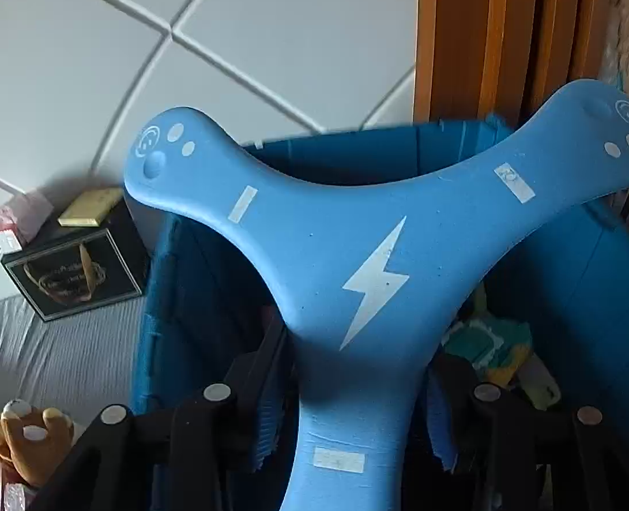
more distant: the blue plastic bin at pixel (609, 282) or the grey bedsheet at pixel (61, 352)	grey bedsheet
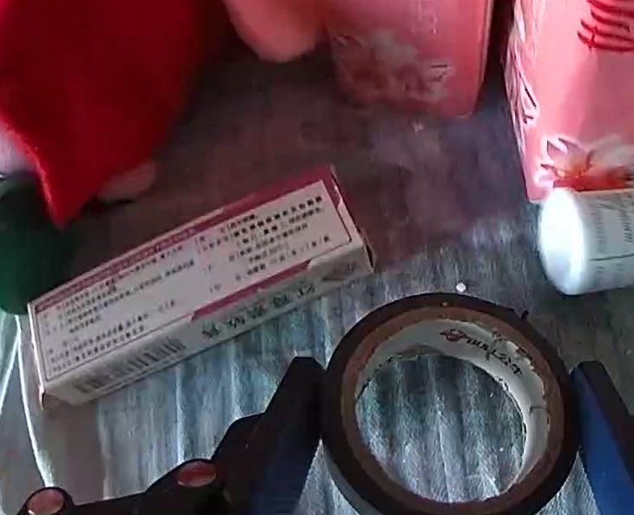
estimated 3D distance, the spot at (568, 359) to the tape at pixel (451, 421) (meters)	0.04
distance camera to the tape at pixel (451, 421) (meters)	0.13
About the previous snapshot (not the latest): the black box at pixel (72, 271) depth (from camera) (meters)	0.54
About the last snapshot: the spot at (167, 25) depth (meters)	0.15
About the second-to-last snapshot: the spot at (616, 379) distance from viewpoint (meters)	0.23
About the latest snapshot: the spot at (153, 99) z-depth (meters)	0.16
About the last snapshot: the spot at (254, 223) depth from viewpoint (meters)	0.14
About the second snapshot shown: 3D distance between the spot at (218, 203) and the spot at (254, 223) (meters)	0.03
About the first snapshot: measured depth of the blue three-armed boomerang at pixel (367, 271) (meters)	0.10
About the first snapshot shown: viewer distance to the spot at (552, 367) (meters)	0.33
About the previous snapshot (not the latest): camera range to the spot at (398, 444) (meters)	0.08
